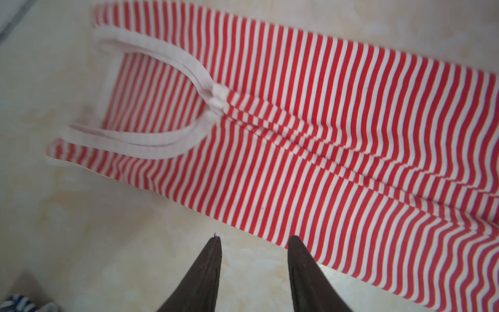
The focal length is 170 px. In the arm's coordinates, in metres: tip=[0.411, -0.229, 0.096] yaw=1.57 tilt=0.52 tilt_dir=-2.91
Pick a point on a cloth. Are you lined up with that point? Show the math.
Cloth: at (330, 140)
Spot straight below the gripper: (260, 207)
Gap right in the image ~ 0.069 m
Gap up in the image ~ 0.064 m
Image right, in the arm's axes = (cos(yaw), sin(yaw)) = (cos(1.57), sin(1.57)) = (0.001, 1.000)
Image up, in the arm's axes = (-sin(yaw), cos(yaw)) = (-1.000, 0.001)
Move = gap right * image right + gap up * image up = 0.069 * (0.001, 1.000) + 0.064 * (-1.000, 0.001) = (-0.064, 0.069) m
New position = tip + move = (0.411, -0.229) + (-0.064, 0.069) = (0.347, -0.160) m
Length of the move = sqrt((-0.064)**2 + 0.069**2) = 0.094 m
Lined up (within 0.02 m)? 0.094 >= 0.02, so no
